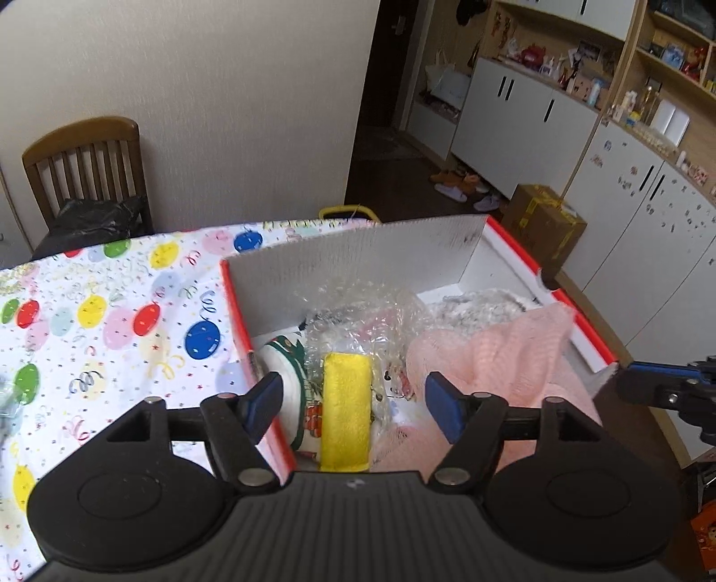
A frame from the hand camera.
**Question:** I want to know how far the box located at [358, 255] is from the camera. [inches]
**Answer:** 11.9 inches

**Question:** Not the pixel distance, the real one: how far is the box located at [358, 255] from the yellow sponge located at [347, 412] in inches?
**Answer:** 5.5 inches

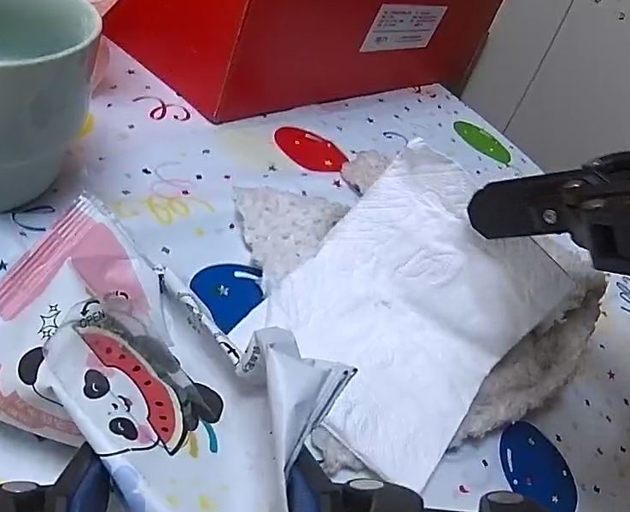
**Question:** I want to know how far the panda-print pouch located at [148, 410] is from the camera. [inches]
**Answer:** 5.6 inches

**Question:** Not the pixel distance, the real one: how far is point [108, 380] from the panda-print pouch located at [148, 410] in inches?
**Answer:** 0.5 inches

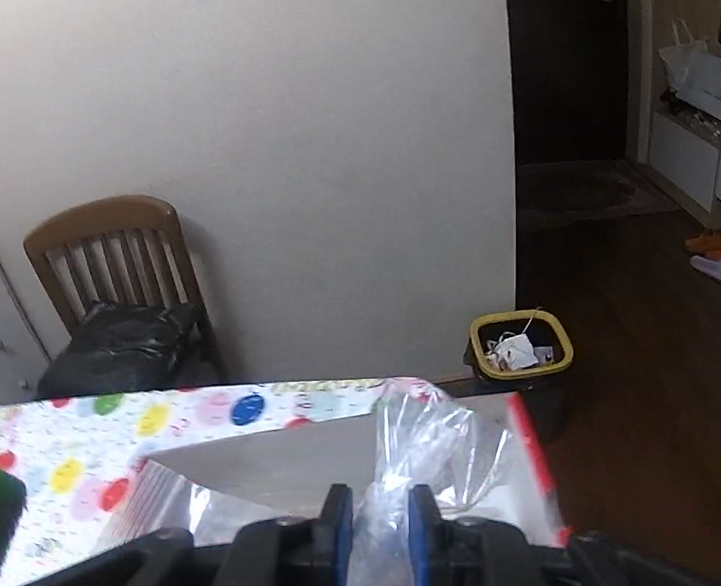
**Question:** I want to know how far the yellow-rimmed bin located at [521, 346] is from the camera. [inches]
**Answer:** 51.3 inches

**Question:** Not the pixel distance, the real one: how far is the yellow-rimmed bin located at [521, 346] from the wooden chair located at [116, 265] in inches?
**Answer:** 39.8 inches

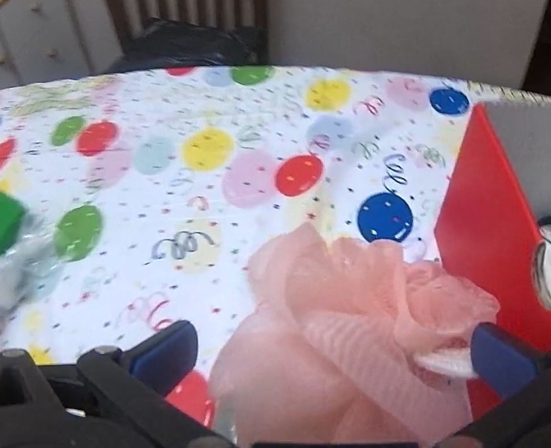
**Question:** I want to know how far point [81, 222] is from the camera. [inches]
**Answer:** 12.1 inches

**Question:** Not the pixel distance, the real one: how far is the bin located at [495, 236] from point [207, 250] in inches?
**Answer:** 7.1 inches

